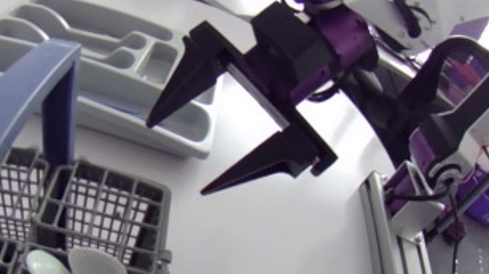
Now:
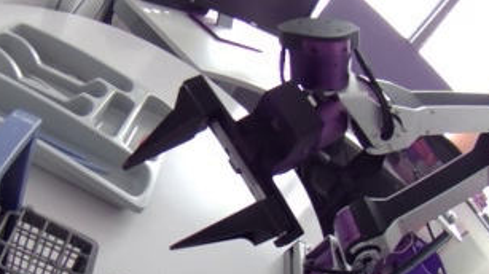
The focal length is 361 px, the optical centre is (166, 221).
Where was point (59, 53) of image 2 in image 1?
[87, 15]
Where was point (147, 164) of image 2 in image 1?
[202, 109]
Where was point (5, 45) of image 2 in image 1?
[28, 16]
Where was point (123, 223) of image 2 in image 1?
[190, 172]
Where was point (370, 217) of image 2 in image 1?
[440, 134]
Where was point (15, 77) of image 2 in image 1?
[45, 45]
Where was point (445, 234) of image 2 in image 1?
out of view
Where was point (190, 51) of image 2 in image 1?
out of view
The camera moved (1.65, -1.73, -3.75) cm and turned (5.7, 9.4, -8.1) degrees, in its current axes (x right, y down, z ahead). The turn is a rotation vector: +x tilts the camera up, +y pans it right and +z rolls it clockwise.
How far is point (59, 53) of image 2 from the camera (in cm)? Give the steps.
Match in image 1: (87, 15)
Lens distortion: too large to triangulate
Depth ≈ 58.7 cm
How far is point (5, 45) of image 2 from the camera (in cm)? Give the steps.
Match in image 1: (28, 16)
Lens distortion: too large to triangulate
Depth ≈ 52.2 cm
